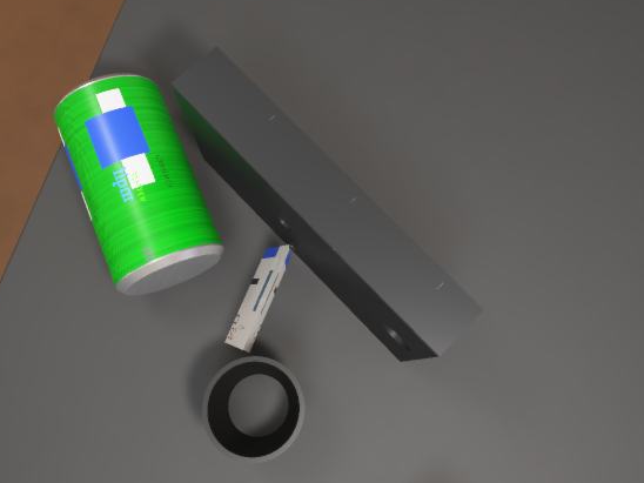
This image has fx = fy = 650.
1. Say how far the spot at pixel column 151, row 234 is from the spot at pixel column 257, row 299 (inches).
2.9 in
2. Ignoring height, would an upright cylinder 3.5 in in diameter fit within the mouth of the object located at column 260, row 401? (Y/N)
N
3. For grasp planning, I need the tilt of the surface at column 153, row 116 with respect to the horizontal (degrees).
49°
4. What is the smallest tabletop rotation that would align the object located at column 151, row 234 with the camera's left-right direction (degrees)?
66°
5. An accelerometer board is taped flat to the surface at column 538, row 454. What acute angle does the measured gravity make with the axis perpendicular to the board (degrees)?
0°
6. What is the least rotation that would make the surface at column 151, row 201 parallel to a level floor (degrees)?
11°
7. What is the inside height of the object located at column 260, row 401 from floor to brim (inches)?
1.7 in
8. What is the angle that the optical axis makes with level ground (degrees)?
78°
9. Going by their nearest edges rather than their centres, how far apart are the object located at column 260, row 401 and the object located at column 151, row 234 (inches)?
2.4 in
